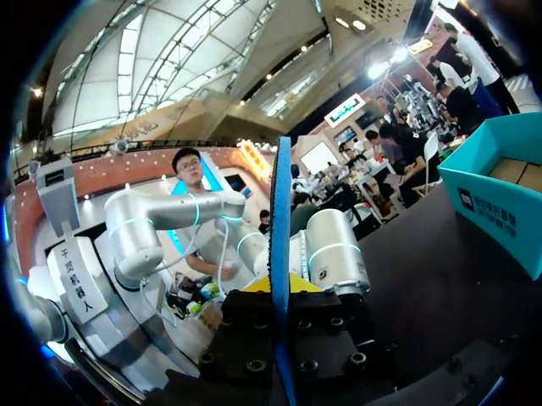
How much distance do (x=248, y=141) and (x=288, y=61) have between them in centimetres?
336.4

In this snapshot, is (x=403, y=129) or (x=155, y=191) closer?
(x=403, y=129)

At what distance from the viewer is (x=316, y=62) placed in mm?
5128

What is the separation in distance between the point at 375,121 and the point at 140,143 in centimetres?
838.6

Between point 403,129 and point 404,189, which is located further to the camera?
point 404,189

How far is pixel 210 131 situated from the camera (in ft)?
16.844

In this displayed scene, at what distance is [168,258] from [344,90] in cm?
844.1

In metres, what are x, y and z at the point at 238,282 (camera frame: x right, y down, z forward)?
(-0.216, 0.360, 0.796)

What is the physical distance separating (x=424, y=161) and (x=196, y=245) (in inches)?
72.18

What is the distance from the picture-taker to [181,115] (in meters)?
4.044

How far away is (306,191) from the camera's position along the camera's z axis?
2733mm

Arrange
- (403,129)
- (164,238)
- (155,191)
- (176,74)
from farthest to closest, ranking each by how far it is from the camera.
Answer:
(176,74), (155,191), (164,238), (403,129)

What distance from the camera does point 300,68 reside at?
5.237 metres

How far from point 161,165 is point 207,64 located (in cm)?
334.8

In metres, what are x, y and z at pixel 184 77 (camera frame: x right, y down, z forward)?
(-2.718, -3.605, 3.350)

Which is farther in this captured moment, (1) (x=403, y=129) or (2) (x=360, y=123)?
(2) (x=360, y=123)

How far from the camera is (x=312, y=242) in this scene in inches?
12.69

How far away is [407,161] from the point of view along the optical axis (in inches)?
55.16

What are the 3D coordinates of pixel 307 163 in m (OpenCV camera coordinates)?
(1.041, -1.864, 7.265)

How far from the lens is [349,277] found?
235mm

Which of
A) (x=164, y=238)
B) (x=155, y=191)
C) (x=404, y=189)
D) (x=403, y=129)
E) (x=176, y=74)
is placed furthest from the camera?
(x=176, y=74)

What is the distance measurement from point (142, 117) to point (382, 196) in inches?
222.79

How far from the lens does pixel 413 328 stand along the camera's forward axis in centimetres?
19.0
